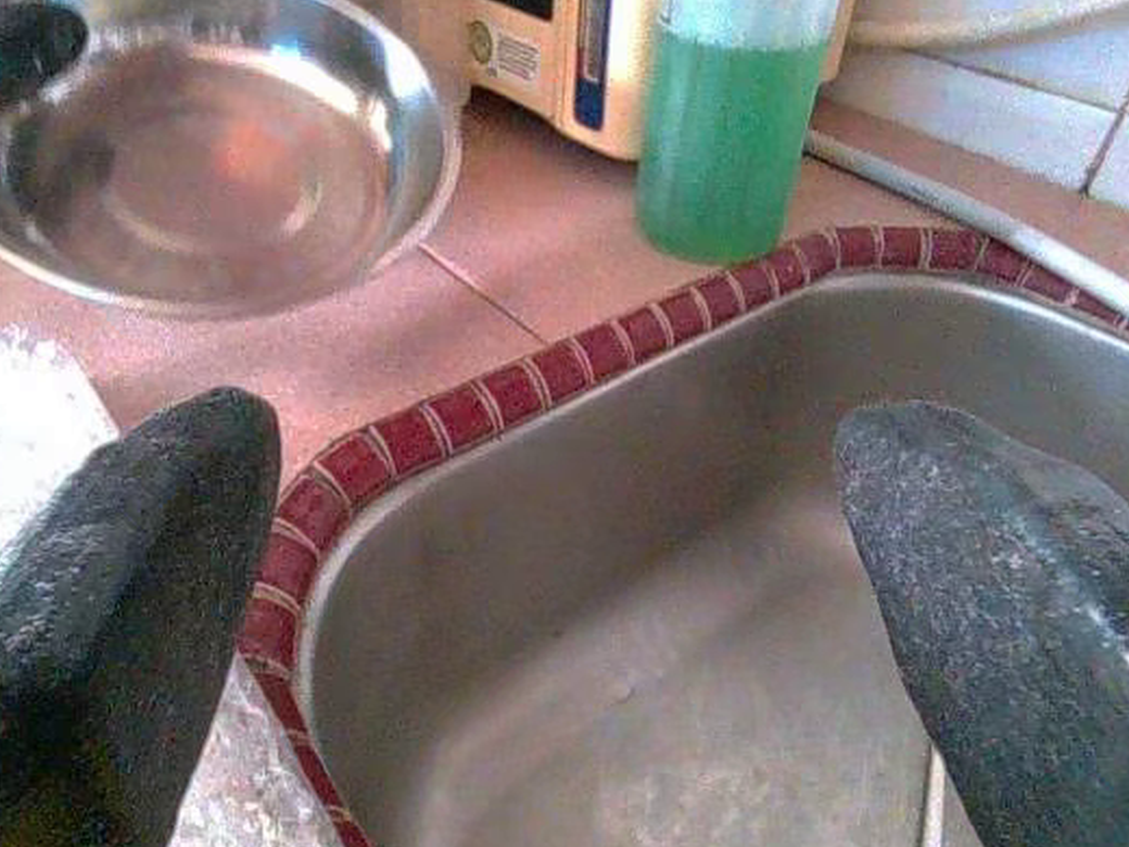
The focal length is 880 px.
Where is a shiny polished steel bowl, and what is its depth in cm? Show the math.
Position in the image: (244, 142)
Edges: (49, 81), (425, 229)
Apparent span = √((425 − 49)² + (229 − 81)²) = 404 px
Physical span ≈ 13.5 cm
Depth = focal length × physical span / apparent span = 880 × 13.5 / 404 = 29.4 cm
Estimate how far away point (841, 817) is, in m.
0.33
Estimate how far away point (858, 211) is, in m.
0.37
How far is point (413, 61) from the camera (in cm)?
30.7
